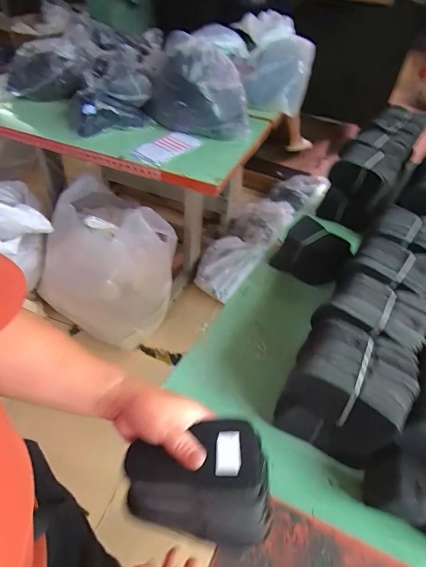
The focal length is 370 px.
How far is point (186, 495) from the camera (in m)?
0.33
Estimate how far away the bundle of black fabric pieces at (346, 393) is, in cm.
52.9
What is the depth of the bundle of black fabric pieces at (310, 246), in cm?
80.6
